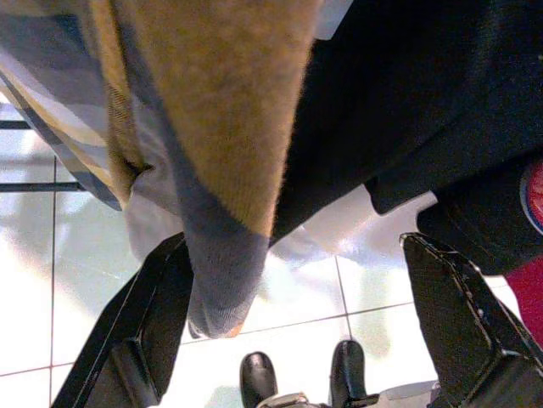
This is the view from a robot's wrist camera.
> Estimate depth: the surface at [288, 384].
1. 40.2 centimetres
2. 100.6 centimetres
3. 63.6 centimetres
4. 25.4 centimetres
3. 63.6 centimetres
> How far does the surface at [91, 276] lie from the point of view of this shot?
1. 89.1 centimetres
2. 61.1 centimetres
2. 61.1 centimetres
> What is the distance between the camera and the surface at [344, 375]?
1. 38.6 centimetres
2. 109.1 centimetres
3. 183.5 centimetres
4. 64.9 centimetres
4. 64.9 centimetres
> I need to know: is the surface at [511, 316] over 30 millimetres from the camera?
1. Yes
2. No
1. Yes
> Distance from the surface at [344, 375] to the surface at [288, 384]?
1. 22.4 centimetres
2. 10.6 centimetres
2. 10.6 centimetres
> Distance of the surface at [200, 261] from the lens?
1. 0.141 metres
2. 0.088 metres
2. 0.088 metres
